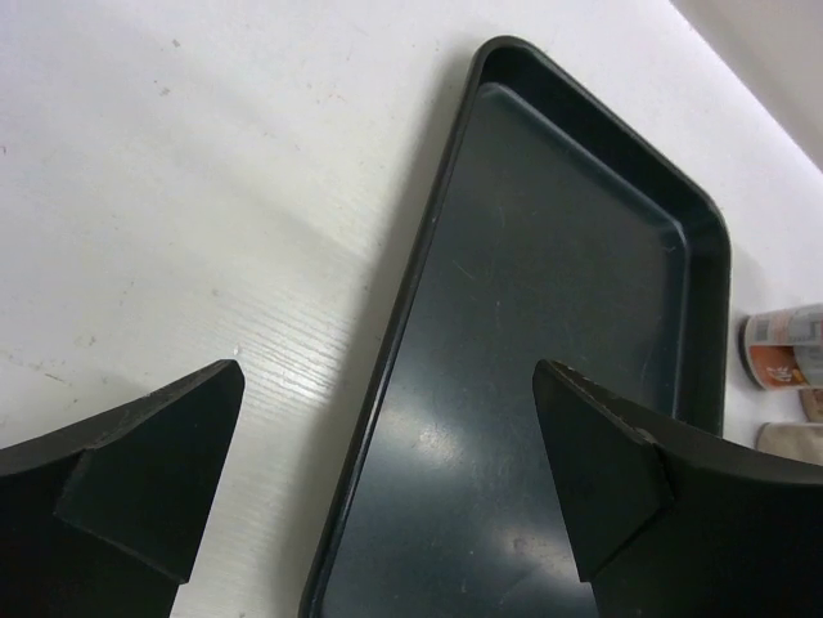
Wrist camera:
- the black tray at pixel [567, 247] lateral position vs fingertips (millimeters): right by 107
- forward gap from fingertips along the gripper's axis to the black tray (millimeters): 148
